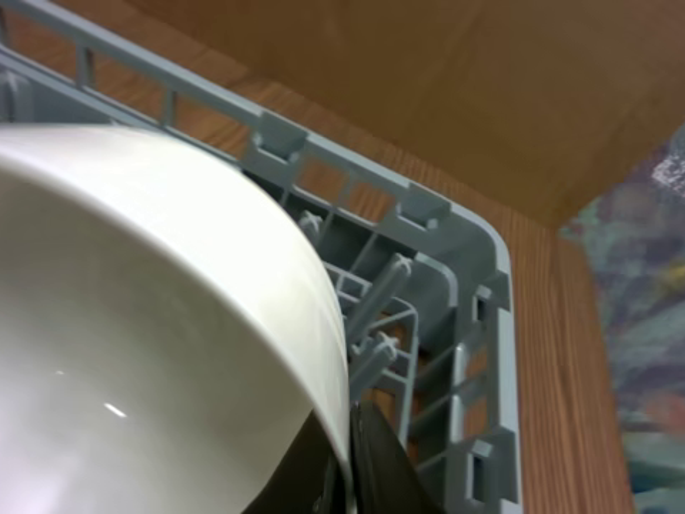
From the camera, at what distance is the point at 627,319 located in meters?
0.572

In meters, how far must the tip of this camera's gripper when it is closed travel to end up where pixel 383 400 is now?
0.207

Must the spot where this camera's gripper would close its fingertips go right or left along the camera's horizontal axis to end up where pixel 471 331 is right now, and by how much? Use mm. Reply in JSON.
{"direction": "right", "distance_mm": 71}

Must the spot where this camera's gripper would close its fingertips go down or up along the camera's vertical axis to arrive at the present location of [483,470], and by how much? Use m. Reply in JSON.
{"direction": "down", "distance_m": 0.058}

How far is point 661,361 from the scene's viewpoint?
23.73 inches

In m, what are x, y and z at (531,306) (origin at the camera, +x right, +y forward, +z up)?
(0.172, 0.418, -0.045)

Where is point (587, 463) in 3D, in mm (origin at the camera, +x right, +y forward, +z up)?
(175, 328, -148)

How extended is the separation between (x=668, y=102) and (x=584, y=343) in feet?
0.735

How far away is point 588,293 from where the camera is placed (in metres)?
0.465

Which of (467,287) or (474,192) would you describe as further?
(474,192)

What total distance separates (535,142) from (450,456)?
34.4 cm

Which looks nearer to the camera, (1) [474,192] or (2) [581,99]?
(2) [581,99]

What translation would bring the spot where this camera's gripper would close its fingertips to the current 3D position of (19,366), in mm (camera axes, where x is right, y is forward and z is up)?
(-87, 28, 5)

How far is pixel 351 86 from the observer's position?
0.468 metres

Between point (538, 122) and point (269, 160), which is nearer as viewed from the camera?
point (269, 160)

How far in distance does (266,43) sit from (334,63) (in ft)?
0.239

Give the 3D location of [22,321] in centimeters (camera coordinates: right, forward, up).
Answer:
(-8.4, 12.2, -1.7)

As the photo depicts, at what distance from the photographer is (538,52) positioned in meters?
0.401

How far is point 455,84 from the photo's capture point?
439 millimetres

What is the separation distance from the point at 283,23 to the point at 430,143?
18.8 cm

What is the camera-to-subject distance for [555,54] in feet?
1.307

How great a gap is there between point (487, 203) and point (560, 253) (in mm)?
94

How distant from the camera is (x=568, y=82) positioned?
16.12 inches

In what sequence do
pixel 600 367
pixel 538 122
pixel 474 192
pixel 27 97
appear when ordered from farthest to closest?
pixel 474 192, pixel 538 122, pixel 600 367, pixel 27 97

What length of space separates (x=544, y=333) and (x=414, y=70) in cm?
27.1

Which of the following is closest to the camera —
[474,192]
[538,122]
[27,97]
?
[27,97]

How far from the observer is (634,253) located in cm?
51.1
